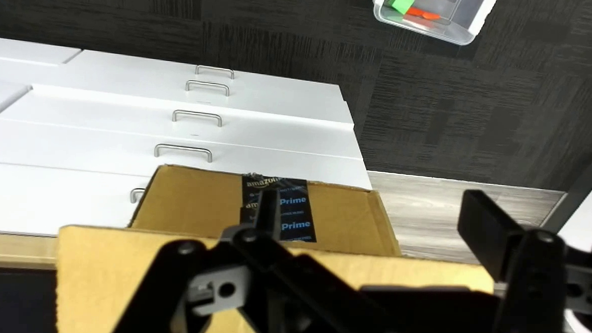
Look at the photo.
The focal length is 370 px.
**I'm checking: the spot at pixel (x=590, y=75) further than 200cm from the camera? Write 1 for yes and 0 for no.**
0

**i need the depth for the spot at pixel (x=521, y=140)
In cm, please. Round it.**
Looks like 150cm.

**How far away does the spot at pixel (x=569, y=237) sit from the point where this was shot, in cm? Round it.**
Approximately 167cm.

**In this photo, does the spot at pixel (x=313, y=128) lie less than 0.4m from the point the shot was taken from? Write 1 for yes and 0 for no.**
0

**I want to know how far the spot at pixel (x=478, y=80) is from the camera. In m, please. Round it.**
Somewhere near 1.35m.

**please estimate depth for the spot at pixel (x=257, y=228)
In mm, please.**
Roughly 122mm.

